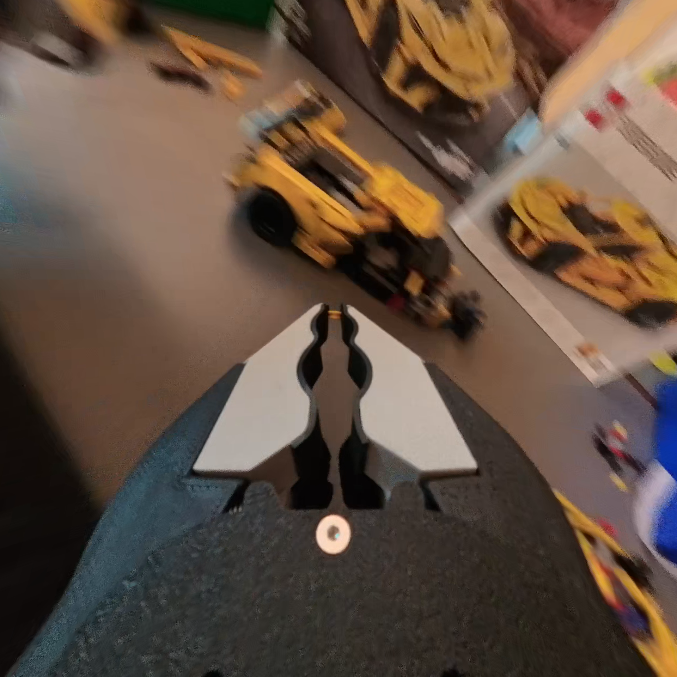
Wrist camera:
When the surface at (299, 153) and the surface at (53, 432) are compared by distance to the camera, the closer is the surface at (53, 432).
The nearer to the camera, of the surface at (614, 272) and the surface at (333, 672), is the surface at (333, 672).
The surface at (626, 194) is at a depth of 27.7 centimeters.
